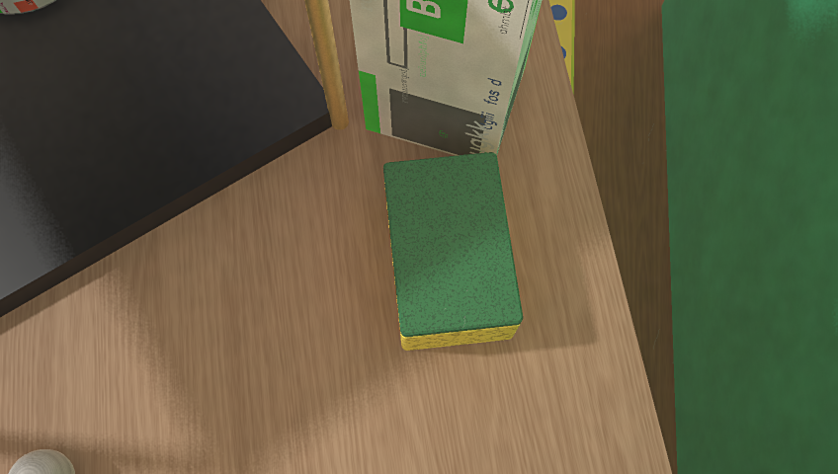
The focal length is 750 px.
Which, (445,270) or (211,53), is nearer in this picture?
(445,270)

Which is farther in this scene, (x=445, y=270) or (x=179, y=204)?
(x=179, y=204)

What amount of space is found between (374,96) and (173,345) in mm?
162

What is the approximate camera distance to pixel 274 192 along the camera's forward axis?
0.41 metres

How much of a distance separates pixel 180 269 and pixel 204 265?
12mm

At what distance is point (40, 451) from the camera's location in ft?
1.12

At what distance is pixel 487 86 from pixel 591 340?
0.14 meters

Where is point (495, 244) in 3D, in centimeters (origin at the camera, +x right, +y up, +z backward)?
(3.6, -0.4, -35.8)

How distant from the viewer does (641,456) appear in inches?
14.29

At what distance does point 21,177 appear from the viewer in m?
0.39

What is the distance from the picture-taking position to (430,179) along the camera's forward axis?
0.37 meters

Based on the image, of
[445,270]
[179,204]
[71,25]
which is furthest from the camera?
[71,25]

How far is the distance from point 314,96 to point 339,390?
158 mm

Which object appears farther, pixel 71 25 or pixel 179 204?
pixel 71 25

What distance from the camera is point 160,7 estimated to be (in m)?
0.43

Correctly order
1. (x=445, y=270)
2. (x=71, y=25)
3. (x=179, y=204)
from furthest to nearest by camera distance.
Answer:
(x=71, y=25) > (x=179, y=204) > (x=445, y=270)

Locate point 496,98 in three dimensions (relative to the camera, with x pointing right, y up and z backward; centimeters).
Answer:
(3.6, 6.4, -34.7)

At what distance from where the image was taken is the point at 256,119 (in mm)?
405

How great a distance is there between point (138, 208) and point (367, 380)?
14.7 cm

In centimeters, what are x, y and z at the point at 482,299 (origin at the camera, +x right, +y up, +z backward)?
(3.0, -2.9, -34.9)

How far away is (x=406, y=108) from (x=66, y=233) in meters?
0.18

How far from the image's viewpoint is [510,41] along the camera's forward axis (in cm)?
30.5

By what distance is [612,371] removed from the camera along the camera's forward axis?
377 millimetres
